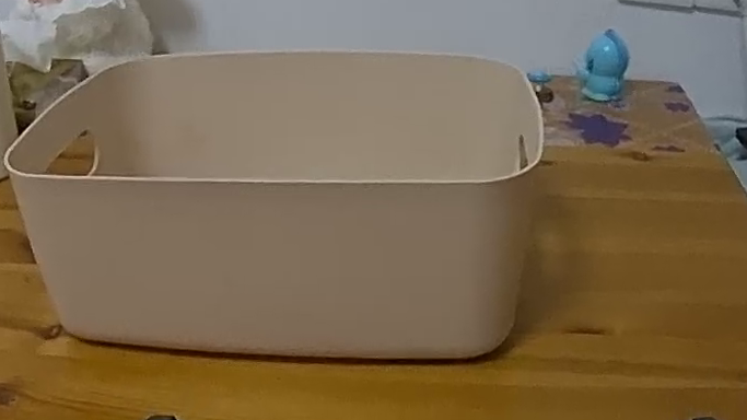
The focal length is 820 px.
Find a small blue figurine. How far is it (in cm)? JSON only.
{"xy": [604, 67], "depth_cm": 78.8}
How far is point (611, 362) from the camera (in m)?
0.450
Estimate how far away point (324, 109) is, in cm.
56.4
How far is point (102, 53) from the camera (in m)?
0.757
